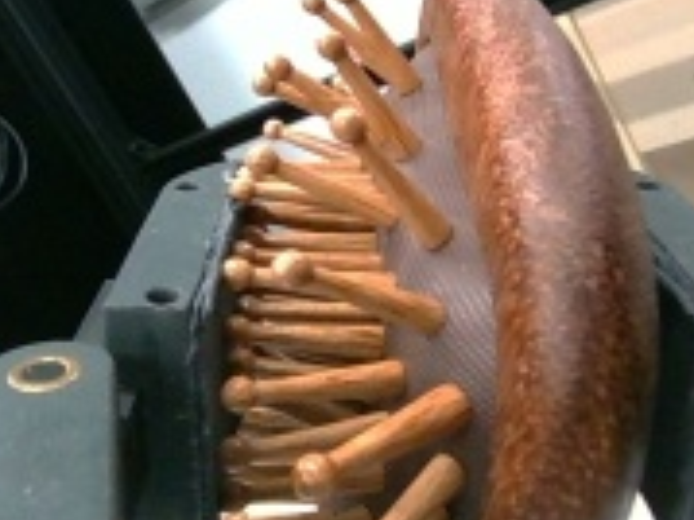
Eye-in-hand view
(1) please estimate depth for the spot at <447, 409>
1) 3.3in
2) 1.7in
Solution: 1
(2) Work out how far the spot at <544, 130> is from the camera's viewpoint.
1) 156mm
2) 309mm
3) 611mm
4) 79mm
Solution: 4
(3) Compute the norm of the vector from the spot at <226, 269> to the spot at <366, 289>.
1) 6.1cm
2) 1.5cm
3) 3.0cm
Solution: 2
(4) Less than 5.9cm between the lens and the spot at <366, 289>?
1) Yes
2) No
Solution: 2
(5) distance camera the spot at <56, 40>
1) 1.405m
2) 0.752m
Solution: 1
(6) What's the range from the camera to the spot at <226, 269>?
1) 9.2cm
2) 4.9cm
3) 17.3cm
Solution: 1
